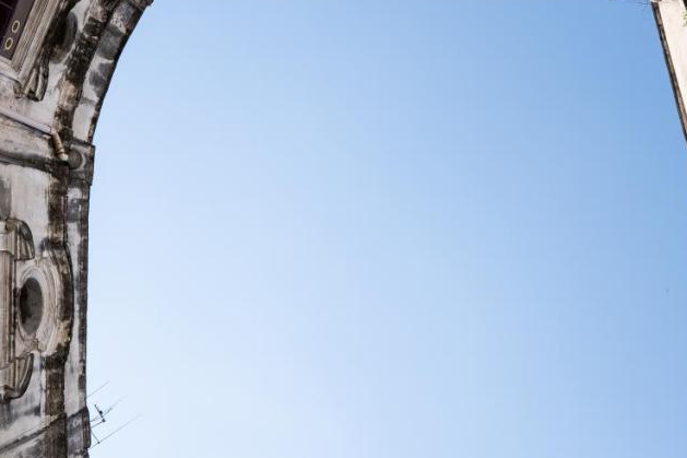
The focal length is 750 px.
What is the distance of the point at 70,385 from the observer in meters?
12.2

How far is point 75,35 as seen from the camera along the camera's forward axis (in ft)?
39.0

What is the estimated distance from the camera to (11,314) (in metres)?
10.7

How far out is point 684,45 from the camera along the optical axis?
12.5 meters

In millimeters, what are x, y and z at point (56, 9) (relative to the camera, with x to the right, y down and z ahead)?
(-4072, -3090, 11223)

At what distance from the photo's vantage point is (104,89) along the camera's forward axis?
12.7m

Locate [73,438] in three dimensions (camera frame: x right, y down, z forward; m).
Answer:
(-4.33, 3.41, 12.06)

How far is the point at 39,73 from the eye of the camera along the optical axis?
11245 mm

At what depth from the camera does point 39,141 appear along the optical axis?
11654mm

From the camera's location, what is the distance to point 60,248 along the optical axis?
1200 cm

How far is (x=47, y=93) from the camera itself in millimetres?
11703
